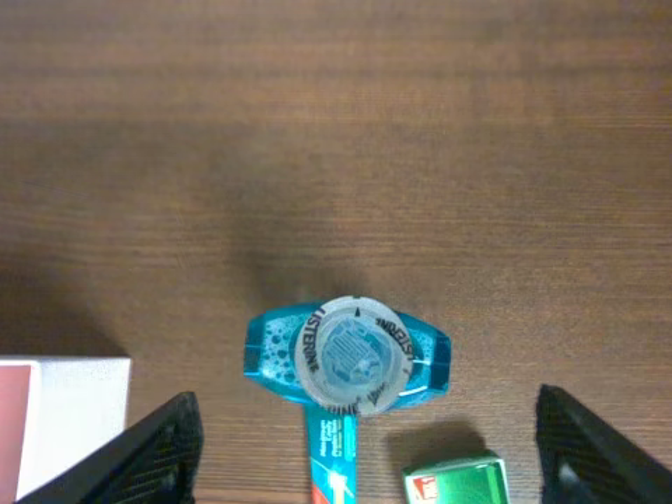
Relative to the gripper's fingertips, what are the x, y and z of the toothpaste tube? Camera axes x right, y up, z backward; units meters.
(-0.014, -0.085, -0.169)
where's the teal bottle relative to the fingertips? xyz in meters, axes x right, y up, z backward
(-0.002, 0.007, -0.025)
